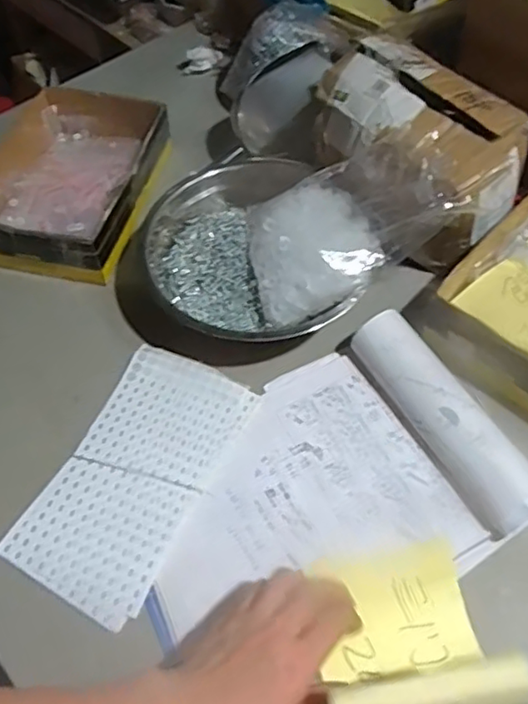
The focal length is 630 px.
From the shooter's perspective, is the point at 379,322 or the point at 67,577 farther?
the point at 379,322

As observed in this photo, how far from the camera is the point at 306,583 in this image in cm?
46.9

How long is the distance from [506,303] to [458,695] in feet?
1.229

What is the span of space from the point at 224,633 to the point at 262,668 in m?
0.035

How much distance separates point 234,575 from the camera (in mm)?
540

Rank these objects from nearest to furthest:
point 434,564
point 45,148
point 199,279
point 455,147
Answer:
1. point 434,564
2. point 455,147
3. point 199,279
4. point 45,148

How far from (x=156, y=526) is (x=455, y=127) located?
0.470m

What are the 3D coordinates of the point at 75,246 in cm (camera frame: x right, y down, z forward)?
(-19.9, -11.2, 65.9)

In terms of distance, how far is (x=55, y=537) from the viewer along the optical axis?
556mm

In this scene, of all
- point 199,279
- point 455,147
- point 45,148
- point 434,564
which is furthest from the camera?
point 45,148

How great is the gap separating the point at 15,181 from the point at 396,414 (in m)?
0.556

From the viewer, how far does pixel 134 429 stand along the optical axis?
0.607 meters

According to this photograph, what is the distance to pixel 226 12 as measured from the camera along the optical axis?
0.917 metres

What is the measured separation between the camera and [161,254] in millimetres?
696

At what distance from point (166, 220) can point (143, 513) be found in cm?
32.2

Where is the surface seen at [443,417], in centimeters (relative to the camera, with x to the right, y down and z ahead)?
(15.8, 5.6, 55.9)

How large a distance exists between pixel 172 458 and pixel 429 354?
256 millimetres

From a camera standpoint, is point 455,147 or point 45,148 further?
point 45,148

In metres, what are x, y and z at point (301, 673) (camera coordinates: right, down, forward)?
(0.025, 0.208, 0.432)

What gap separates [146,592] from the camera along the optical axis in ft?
1.747

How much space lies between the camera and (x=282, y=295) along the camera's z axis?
61.6 centimetres

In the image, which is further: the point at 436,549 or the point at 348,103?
the point at 348,103

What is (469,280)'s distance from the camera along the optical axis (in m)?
0.656
